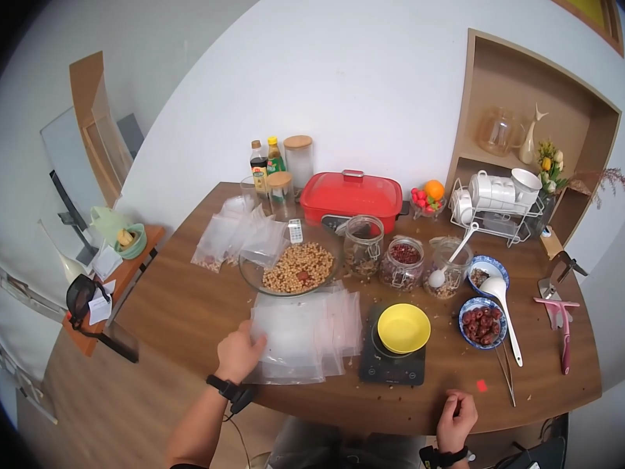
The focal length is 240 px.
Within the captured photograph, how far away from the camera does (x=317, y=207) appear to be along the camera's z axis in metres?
0.748

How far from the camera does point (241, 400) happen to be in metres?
0.379

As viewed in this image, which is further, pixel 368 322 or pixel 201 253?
pixel 201 253

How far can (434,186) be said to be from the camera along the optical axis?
0.741 m

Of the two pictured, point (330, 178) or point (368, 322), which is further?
point (330, 178)

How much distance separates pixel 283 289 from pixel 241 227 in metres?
0.254

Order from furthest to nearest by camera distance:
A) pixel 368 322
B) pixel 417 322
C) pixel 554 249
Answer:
pixel 554 249 → pixel 368 322 → pixel 417 322

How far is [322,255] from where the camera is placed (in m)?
0.675

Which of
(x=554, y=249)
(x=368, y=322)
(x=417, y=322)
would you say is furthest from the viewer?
(x=554, y=249)

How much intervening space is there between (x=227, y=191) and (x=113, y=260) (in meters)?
0.970

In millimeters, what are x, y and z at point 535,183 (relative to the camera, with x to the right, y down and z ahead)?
(691, -169, 494)

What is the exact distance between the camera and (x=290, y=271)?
631mm

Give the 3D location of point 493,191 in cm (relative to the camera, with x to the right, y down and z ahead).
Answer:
(53.5, -13.4, 56.3)

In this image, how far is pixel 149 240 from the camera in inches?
53.82

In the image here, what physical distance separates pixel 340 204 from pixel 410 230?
0.258 meters

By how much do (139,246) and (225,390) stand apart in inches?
50.36

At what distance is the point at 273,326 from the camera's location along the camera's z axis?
539mm

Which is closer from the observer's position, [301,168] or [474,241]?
[474,241]

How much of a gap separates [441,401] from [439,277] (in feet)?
1.034

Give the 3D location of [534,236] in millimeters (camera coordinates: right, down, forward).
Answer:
(839, 3, 625)

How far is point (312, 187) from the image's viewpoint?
0.801m

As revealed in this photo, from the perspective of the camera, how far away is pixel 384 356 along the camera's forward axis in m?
0.460

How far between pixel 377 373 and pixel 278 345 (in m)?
0.229
